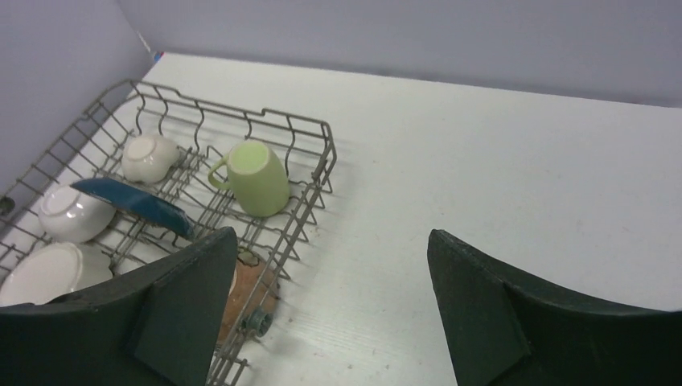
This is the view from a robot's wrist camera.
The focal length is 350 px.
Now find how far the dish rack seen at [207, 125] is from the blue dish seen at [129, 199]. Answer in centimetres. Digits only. 29.3
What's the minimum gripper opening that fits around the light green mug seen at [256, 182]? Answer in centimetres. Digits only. 10.8
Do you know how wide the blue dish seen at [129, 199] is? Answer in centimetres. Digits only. 3.2
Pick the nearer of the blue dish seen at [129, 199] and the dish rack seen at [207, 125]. blue dish
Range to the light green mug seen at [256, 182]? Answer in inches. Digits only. 17.8
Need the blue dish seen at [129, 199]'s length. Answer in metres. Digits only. 0.141
